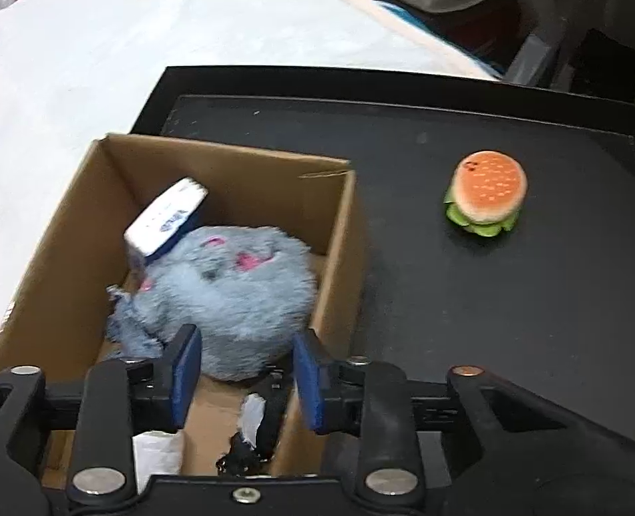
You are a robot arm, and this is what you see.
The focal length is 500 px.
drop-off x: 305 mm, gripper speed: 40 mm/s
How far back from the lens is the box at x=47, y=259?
I'd estimate 23.2 cm.
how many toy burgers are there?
there's just one.
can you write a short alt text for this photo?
a robot gripper over an open cardboard box holding a fuzzy blue-grey toy, with a toy burger on the black surface beside it.
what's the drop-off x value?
the drop-off x is 305 mm.
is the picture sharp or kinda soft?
it's a bit soft and grainy, but the main objects are still easy to make out.
